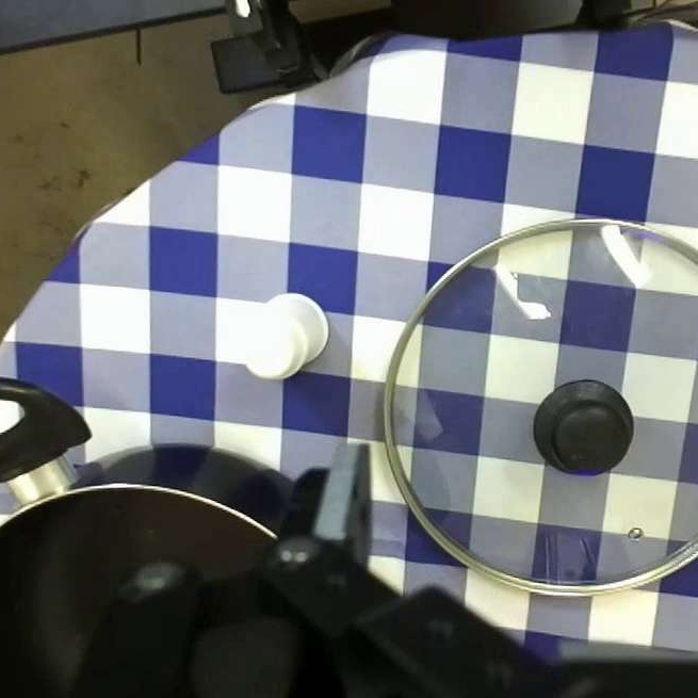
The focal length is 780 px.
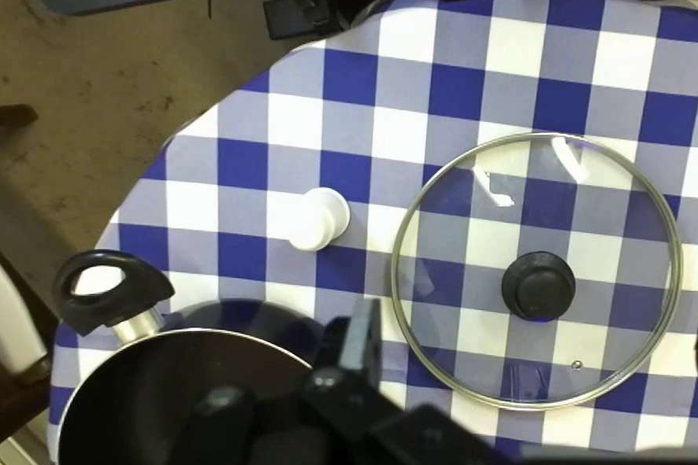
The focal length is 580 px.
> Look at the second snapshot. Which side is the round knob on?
right
